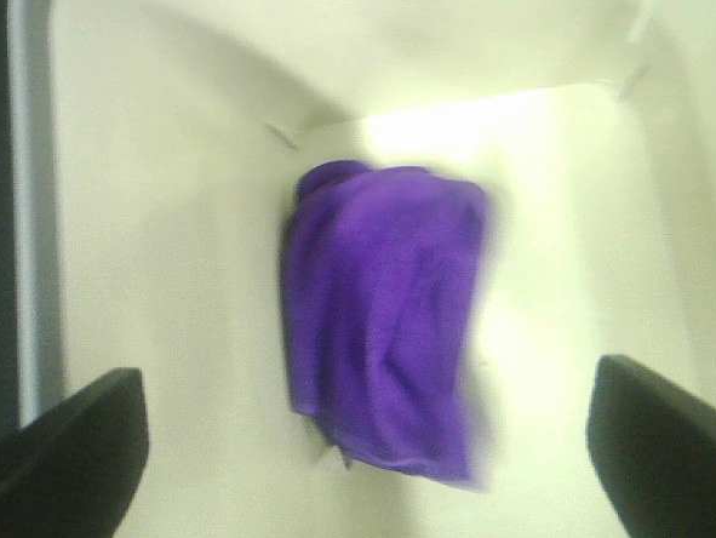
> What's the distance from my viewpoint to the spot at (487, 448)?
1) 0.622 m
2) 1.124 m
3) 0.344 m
3) 0.344 m
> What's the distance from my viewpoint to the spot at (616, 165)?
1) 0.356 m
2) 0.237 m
1) 0.356 m
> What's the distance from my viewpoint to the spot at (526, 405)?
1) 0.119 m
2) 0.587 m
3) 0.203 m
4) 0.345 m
4) 0.345 m
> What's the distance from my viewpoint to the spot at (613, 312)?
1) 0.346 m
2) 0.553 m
1) 0.346 m
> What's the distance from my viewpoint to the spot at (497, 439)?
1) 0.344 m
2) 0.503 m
1) 0.344 m
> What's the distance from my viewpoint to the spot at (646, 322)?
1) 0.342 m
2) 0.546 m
1) 0.342 m
